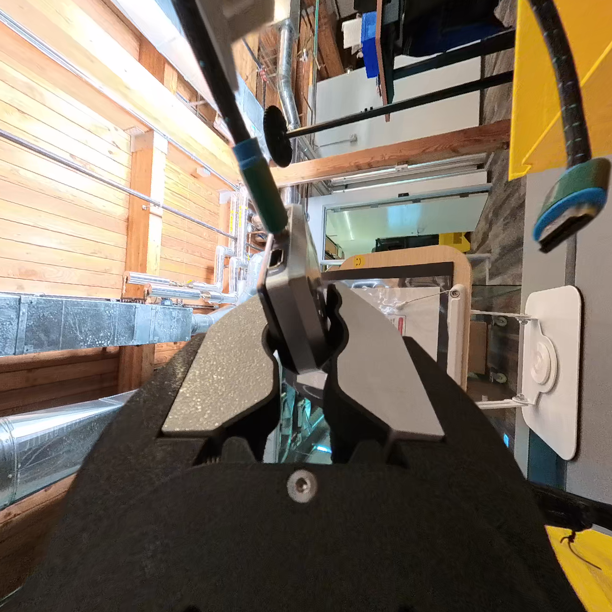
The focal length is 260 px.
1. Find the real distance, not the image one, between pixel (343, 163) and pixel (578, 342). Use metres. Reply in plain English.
approx 3.08 metres
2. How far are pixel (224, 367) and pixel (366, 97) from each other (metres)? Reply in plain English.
6.25 metres or so.
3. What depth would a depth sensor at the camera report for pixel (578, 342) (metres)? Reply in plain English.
Roughly 0.32 metres from the viewpoint.
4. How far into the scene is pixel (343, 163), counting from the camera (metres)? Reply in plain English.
Approximately 2.91 metres.
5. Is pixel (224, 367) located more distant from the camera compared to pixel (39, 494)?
no
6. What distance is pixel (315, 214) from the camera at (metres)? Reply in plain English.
Pixel (315, 214) sits about 4.47 metres away.
